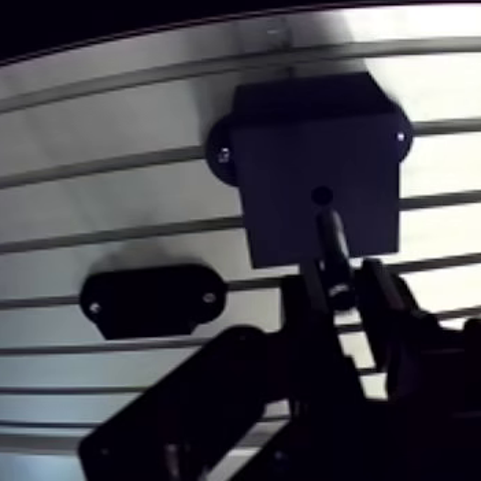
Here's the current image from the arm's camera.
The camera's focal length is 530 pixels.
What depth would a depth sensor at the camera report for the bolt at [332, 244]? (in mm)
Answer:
188 mm
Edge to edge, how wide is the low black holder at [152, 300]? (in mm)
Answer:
46 mm
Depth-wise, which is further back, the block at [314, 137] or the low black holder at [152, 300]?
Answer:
the low black holder
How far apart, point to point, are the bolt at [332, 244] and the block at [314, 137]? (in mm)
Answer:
58 mm
